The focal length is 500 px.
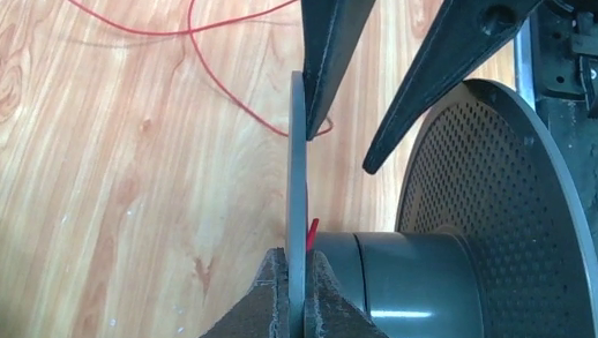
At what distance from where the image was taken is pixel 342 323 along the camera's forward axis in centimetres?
9.0

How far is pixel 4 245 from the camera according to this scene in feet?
1.01

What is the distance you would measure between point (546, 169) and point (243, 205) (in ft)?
0.73

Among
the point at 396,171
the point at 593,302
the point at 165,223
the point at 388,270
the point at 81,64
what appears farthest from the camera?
the point at 81,64

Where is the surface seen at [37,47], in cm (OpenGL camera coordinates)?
(-19.0, 8.8, -36.8)

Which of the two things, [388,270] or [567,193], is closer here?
[567,193]

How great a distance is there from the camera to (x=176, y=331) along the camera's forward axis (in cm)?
29.1

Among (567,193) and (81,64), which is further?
(81,64)

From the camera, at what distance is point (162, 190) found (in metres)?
0.33

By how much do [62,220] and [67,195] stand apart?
17mm

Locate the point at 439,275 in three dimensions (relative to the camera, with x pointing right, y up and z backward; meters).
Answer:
(0.047, -0.036, -0.166)

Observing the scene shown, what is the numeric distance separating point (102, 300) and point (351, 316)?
0.807 ft

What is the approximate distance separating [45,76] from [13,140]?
52 millimetres

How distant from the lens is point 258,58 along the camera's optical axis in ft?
1.23

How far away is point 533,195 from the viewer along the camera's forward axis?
13.6cm

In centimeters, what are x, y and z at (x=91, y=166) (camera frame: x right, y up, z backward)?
(-13.7, 0.1, -33.2)

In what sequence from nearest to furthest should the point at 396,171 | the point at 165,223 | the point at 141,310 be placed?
the point at 141,310, the point at 165,223, the point at 396,171

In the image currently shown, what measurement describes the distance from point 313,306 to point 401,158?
0.26m

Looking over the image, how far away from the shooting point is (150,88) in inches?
14.14

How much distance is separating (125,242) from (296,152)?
0.22 meters

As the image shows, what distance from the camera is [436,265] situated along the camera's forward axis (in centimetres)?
16.9

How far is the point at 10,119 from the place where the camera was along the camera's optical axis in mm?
342

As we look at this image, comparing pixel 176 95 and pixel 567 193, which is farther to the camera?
pixel 176 95
